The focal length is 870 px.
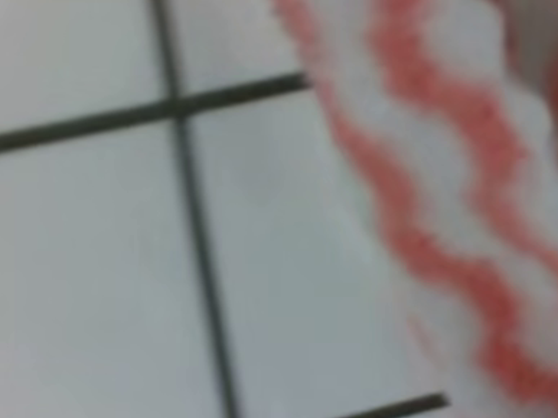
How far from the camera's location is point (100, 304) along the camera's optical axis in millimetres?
120

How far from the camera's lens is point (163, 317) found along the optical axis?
0.399 feet

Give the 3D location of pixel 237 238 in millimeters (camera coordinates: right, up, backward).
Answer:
(-6, -4, -121)

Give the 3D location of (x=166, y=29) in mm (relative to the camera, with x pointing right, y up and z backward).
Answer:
(-14, 23, -114)

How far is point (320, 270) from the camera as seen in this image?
122 mm

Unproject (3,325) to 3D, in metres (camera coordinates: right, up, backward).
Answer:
(-0.037, -0.016, -0.119)

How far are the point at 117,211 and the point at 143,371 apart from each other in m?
0.02

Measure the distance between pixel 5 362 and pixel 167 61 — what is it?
0.05 meters

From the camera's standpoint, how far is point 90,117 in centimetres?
11.5

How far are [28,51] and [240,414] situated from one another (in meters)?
0.06

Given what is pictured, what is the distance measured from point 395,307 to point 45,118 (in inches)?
2.14

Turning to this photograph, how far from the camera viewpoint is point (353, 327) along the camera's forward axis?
0.408 ft

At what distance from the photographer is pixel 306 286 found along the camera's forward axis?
122mm

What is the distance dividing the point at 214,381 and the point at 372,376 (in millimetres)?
23

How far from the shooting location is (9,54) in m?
0.11

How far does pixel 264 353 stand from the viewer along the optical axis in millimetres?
124

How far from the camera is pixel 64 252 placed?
119mm
